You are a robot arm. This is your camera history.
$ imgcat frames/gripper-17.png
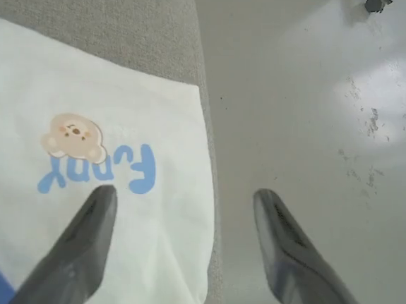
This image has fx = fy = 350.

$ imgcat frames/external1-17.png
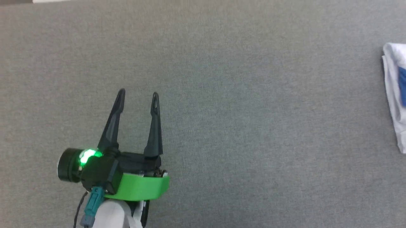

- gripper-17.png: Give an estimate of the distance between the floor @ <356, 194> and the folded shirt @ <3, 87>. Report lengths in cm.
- 88.1 cm.
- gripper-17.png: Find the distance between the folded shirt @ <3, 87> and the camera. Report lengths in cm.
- 14.8 cm.
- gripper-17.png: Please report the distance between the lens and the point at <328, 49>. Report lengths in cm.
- 98.9 cm.
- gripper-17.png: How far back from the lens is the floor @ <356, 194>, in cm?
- 88.4 cm.
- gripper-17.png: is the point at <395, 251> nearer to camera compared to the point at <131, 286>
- No.
